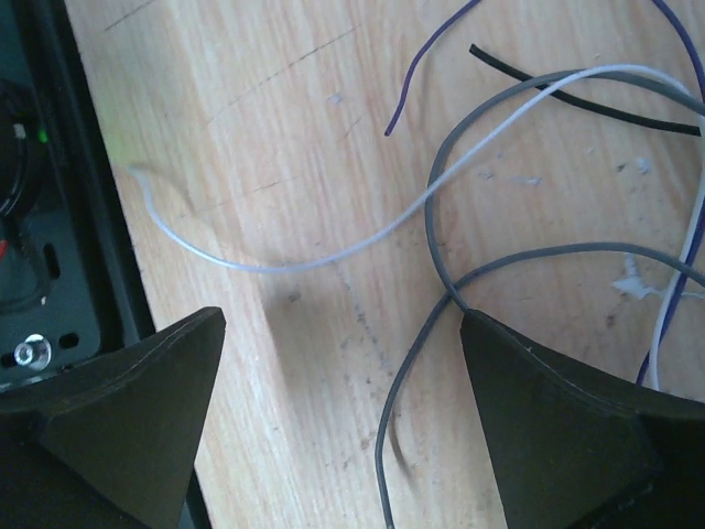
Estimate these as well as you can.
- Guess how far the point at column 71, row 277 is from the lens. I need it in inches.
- ~7.2 inches
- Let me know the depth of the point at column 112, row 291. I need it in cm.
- ~18.9 centimeters
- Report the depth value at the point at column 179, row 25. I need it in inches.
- ~7.0 inches
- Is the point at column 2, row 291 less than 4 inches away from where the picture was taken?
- No
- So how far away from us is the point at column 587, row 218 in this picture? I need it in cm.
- ~14.4 centimeters
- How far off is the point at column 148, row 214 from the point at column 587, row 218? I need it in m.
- ~0.173 meters
